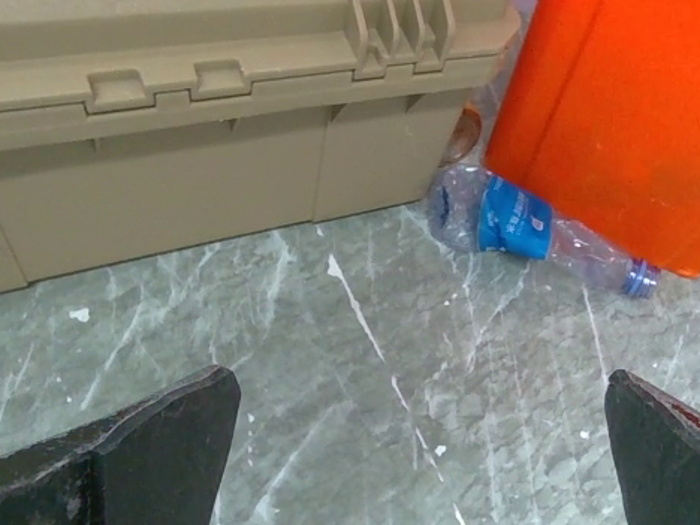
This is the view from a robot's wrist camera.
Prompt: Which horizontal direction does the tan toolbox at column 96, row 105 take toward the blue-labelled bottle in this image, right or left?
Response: right

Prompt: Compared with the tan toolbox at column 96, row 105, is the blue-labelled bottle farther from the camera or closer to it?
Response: farther

